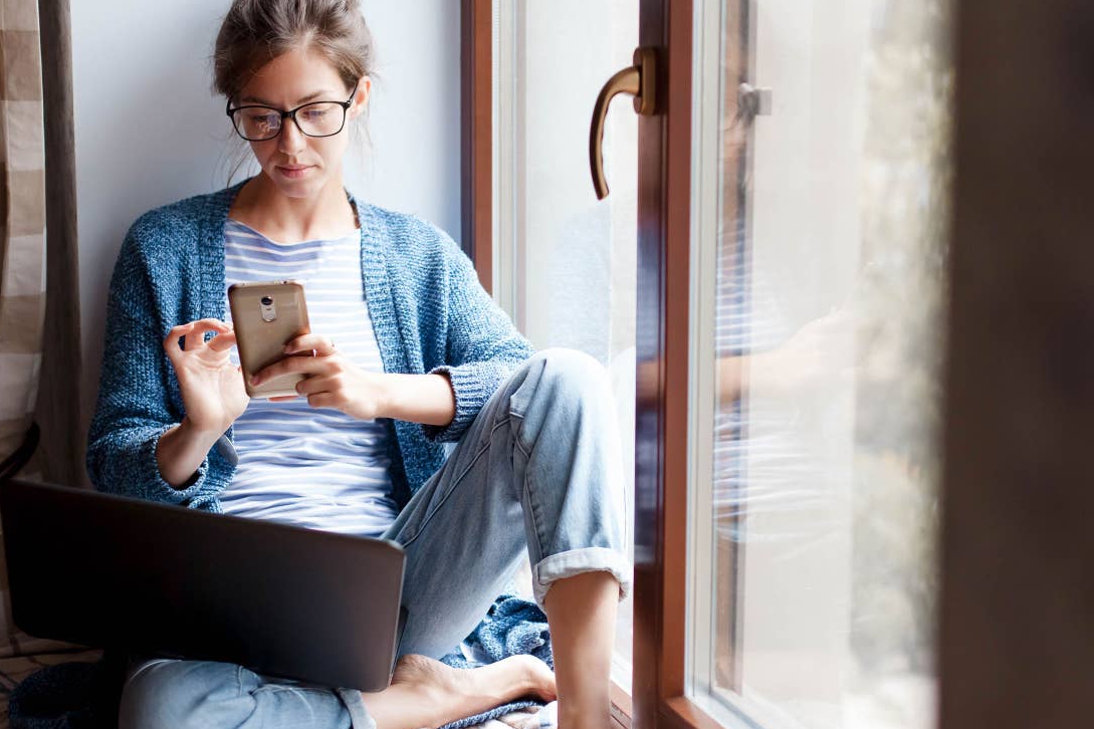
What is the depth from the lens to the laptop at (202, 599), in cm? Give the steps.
Edges: (5, 556), (401, 622)
True span across the view ≈ 39.2 cm
Apparent span = √((401 - 5)² + (622 - 556)²) = 401 px
Focal length ≈ 1120 px
Depth = focal length · true span / apparent span = 1120 · 39.2 / 401 = 109.5 cm
